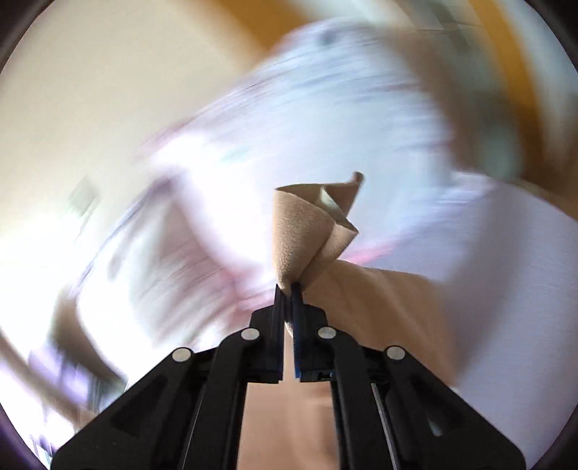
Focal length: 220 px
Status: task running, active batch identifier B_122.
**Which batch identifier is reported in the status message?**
B_122

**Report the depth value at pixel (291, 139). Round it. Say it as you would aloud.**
Eleven inches.

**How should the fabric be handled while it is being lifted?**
Keep a firm pinch on the bunched fabric and lift it slowly so that it does not slip or snag.

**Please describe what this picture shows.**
A black two-fingered gripper holds up a bunched piece of tan fabric, with blurred white, pinkish and bluish surfaces behind it.

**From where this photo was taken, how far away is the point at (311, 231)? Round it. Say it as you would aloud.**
Four inches.

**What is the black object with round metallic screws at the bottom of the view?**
A two-fingered gripper

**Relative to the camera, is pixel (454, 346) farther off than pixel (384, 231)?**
No.

